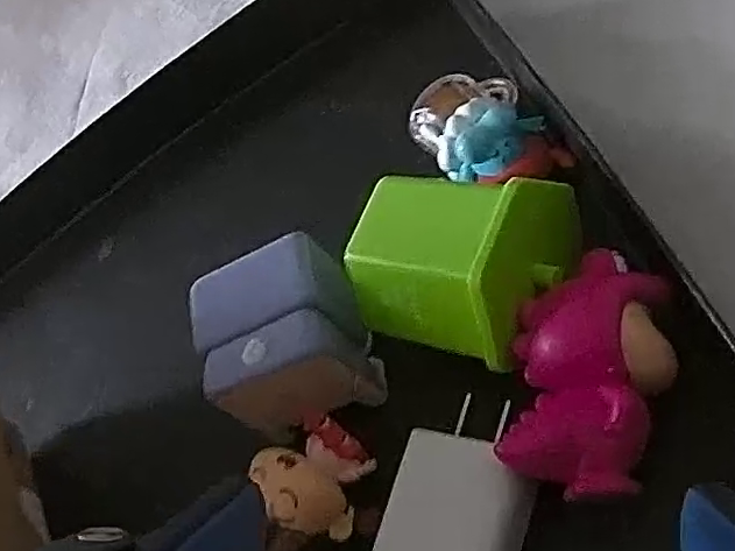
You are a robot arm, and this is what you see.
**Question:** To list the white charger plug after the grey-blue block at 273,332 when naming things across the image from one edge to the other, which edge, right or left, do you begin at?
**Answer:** Left

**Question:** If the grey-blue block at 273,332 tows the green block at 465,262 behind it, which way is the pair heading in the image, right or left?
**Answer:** Left

